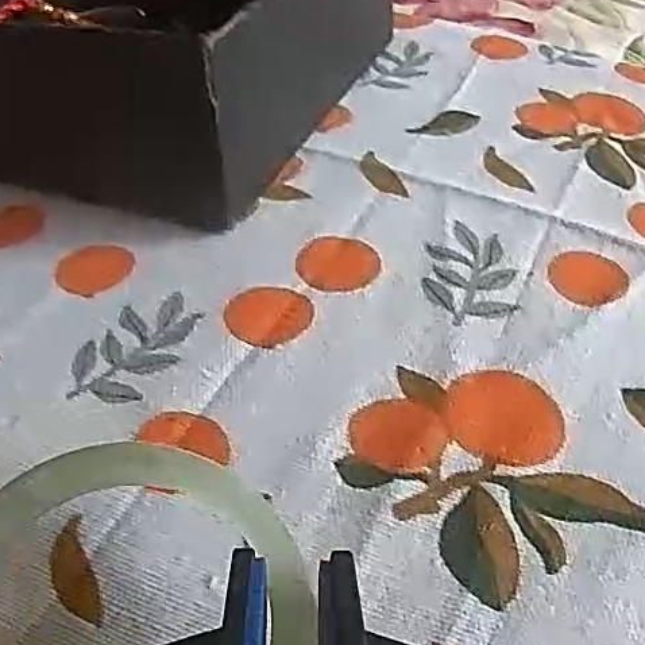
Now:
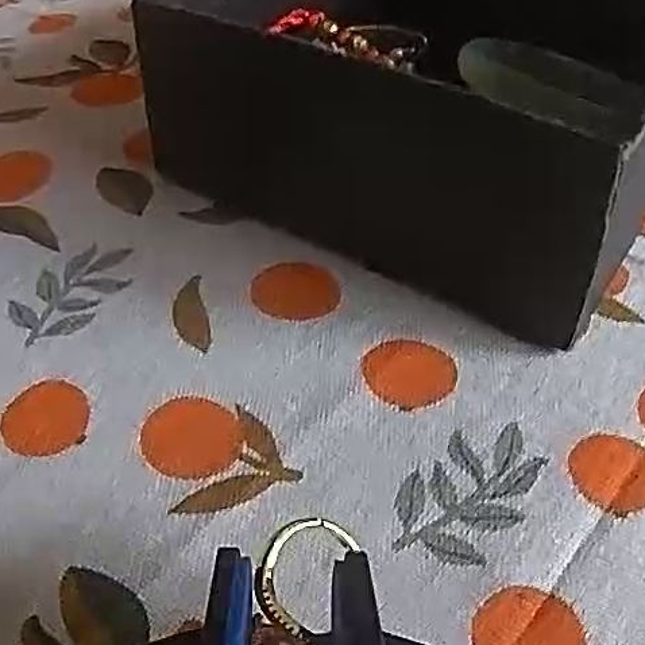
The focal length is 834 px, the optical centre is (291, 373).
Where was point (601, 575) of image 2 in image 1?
[248, 396]
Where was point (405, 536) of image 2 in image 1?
[77, 388]
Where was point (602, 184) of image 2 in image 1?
[200, 72]
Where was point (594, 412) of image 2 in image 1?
[252, 271]
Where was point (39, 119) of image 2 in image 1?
out of view
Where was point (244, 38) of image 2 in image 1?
out of view
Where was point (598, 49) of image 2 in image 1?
out of view
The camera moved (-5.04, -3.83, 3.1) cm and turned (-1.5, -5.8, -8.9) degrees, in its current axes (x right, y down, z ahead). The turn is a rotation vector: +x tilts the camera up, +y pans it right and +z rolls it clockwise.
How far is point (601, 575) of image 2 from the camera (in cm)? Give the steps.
Match in image 1: (248, 396)
Lens distortion: too large to triangulate
Estimated depth: about 14.6 cm
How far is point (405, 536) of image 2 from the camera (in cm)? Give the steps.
Match in image 1: (77, 388)
Lens distortion: small
Without the rotation = (77, 388) rotated by (1.5, 5.8, 8.9) degrees = (167, 340)
Parallax in x = 167 - 405 = -238 px
Pixels from centre = 167 - 291 = -124 px
Depth = (focal length * move right - pixels from centre * move ahead) / parallax = (834 * (-5.04) - (-124) * 3.1) / (-238) = (-4203.36 - (-384.4)) / (-238) = -3818.96 / (-238) = 16.0 cm
